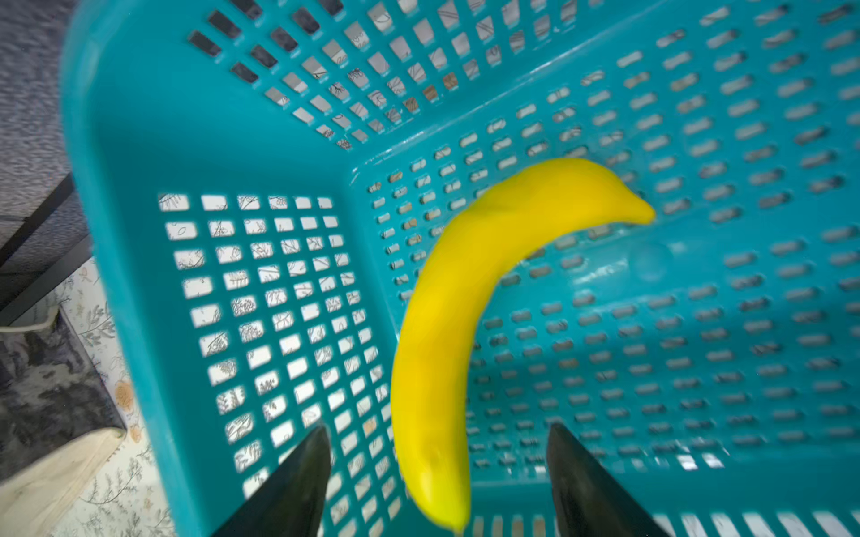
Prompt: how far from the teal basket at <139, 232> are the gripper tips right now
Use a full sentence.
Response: The separation between the fingertips and the teal basket at <139, 232> measures 122 millimeters.

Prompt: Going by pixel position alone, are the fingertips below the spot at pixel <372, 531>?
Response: No.

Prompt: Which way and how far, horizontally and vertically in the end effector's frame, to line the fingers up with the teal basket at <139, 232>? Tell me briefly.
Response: Move 104 millimeters left and 52 millimeters up.

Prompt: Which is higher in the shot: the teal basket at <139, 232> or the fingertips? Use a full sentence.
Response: The teal basket at <139, 232> is higher in the shot.

